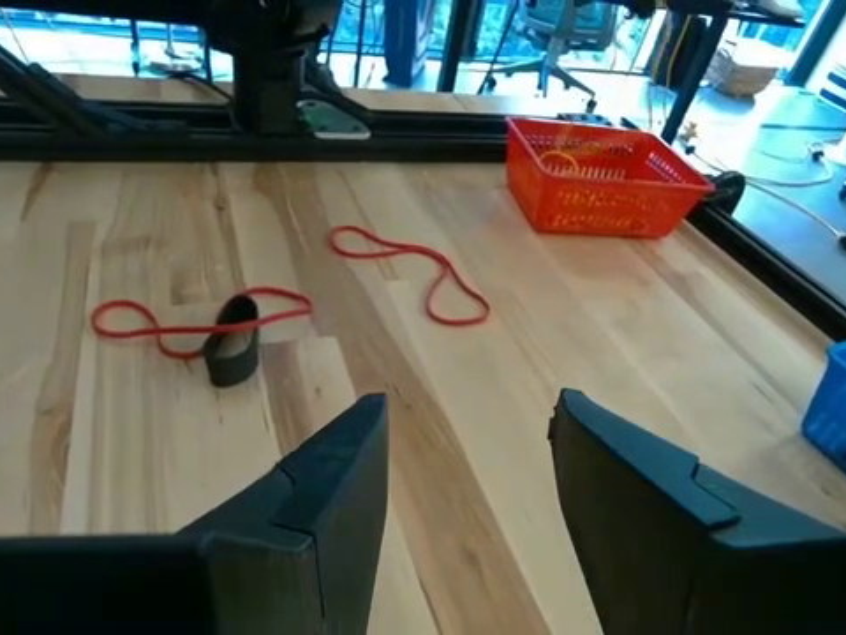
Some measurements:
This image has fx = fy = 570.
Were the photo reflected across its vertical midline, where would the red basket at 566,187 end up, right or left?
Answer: Left
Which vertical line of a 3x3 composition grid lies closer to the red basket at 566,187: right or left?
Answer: Right
